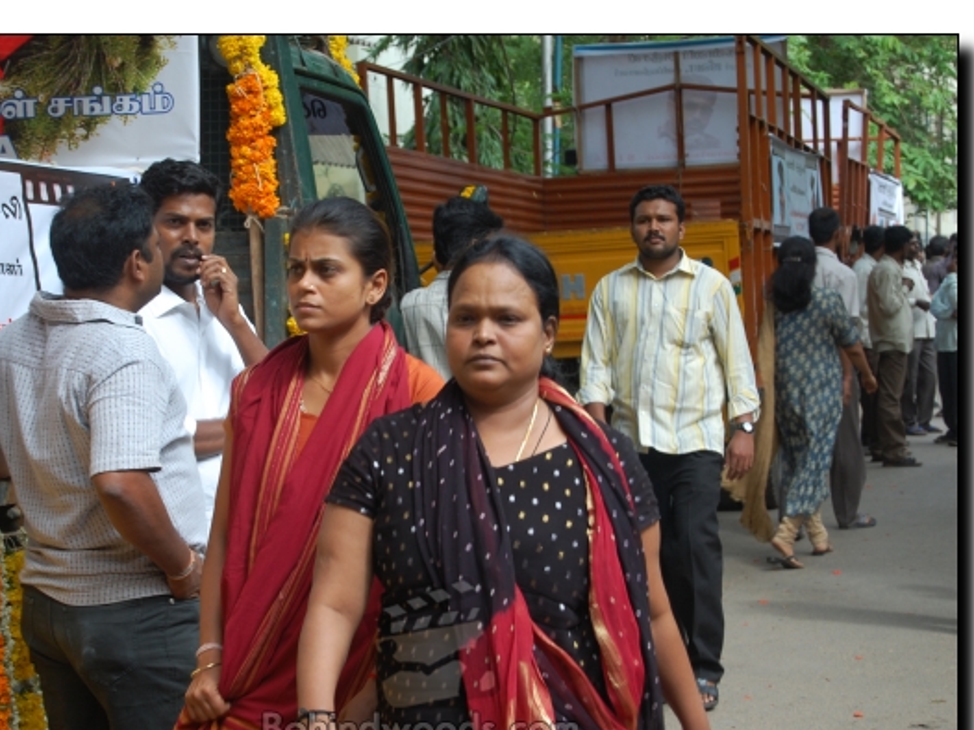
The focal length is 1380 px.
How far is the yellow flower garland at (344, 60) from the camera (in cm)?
562.9
